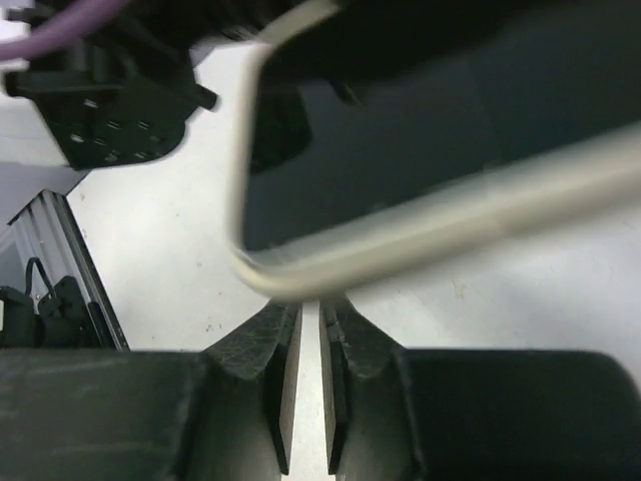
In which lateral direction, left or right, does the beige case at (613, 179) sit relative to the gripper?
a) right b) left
a
